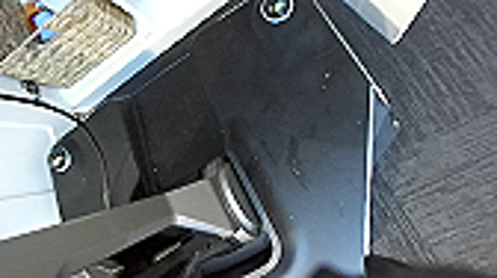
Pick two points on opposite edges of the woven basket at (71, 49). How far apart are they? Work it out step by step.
Real size ≈ 16.5 cm
Opposite edges: (51, 25), (88, 71)
Size in the image = √((88 - 51)² + (71 - 25)²) = 59 px
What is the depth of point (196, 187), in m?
0.309
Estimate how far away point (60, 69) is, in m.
0.728
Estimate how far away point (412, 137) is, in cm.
61.5
